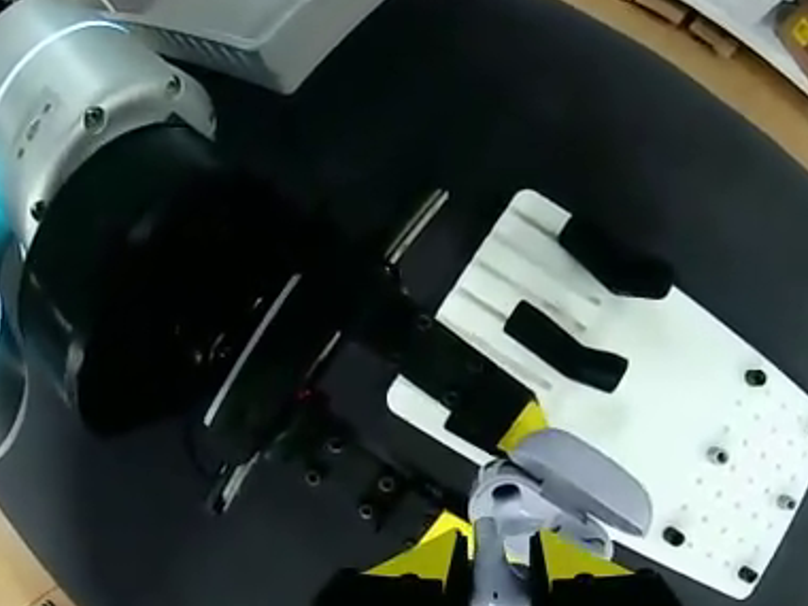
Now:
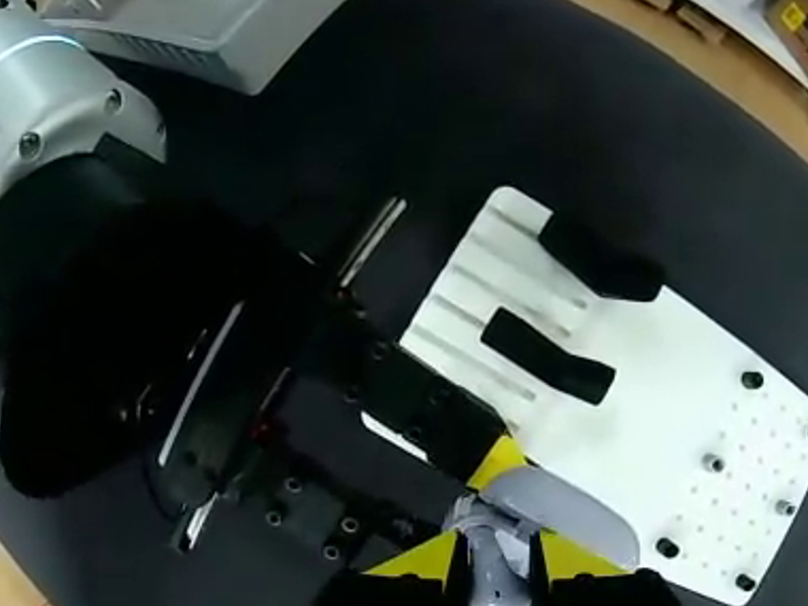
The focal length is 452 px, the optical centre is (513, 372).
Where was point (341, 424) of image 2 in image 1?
[366, 407]
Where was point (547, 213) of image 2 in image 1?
[566, 216]
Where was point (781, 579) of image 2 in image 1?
[782, 574]
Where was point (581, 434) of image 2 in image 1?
[595, 421]
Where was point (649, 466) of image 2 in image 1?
[657, 456]
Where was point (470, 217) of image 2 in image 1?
[494, 217]
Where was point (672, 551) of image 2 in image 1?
[678, 540]
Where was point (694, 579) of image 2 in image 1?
[698, 568]
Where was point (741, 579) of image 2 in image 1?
[743, 571]
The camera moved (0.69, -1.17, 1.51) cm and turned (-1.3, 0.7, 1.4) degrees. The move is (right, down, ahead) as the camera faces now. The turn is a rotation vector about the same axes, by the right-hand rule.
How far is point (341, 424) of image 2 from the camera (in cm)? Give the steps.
In image 1: (366, 407)
Lens distortion: too large to triangulate
Depth by eye: about 23.5 cm
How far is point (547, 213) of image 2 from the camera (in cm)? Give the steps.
In image 1: (566, 216)
Lens distortion: small
With the camera's turn undone = (566, 216) rotated by (1.3, -0.7, -1.4) degrees = (557, 203)
Shift in x = 557 - 547 = 10 px
Pixels from centre = 557 - 513 = 44 px
Depth = (focal length * move right - pixels from centre * move ahead) / shift = (452 * 0.69 - 44 * 1.51) / 10 = (311.88 - 66.44) / 10 = 245.44 / 10 = 24.5 cm
